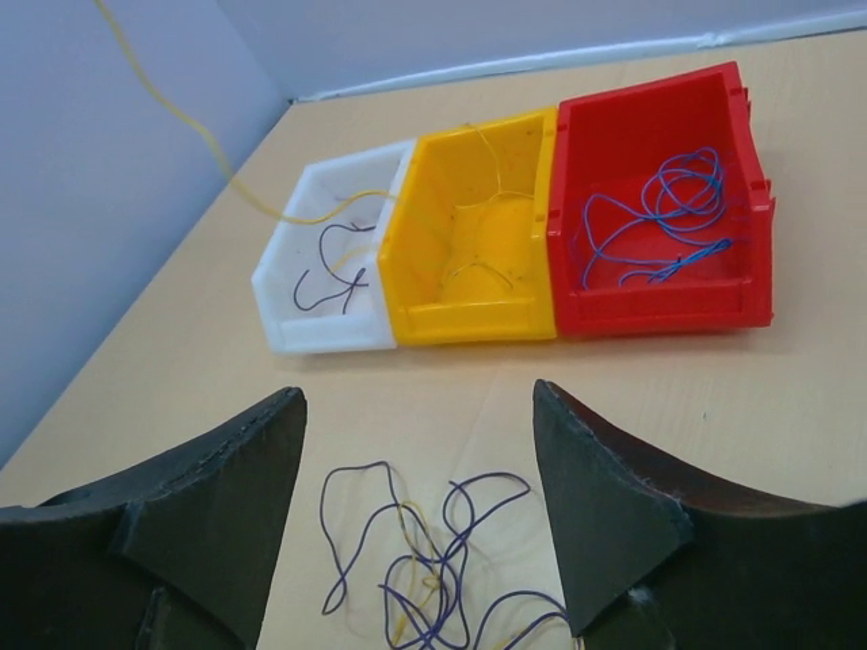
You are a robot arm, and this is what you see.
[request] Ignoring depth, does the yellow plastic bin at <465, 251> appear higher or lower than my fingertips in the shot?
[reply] higher
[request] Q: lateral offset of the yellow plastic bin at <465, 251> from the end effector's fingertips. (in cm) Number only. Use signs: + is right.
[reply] 3.1
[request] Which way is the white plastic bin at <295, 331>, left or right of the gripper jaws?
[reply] left
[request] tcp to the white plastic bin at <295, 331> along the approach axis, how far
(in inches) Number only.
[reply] 7.4
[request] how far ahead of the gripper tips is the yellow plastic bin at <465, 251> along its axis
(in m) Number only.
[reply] 0.262
